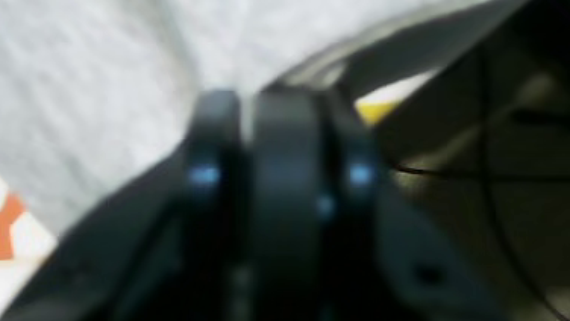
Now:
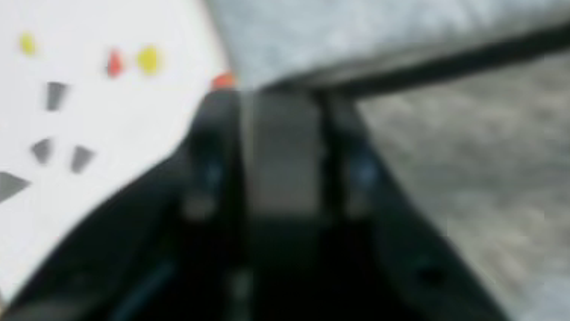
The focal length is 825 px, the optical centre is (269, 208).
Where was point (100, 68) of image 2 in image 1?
out of view
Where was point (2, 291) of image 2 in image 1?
out of view
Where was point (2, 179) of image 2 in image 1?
out of view
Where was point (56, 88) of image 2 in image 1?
out of view
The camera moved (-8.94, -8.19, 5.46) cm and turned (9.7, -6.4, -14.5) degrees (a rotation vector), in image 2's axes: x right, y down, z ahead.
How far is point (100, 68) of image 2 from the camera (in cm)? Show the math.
In image 1: out of view, so can't triangulate
Estimated depth ≈ 19.3 cm
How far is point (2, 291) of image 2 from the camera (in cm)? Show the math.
In image 1: out of view, so can't triangulate
Estimated depth ≈ 18.9 cm
